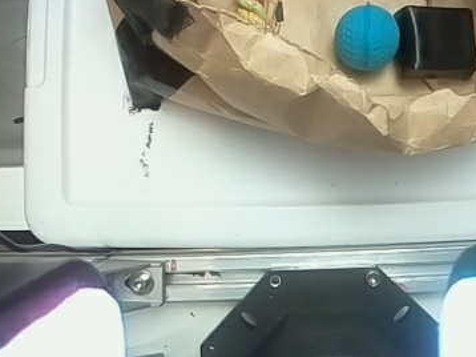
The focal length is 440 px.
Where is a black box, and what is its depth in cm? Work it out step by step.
Location: (438, 39)
Edges: (399, 42), (475, 42)
Size in the image = 475 - 399 = 76 px
Real size ≈ 4.8 cm
Depth = focal length * real size / size in the image = 440 * 4.8 / 76 = 27.8 cm
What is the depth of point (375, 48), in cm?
26.5
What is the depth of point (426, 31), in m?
0.268
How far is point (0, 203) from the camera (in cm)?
29.1
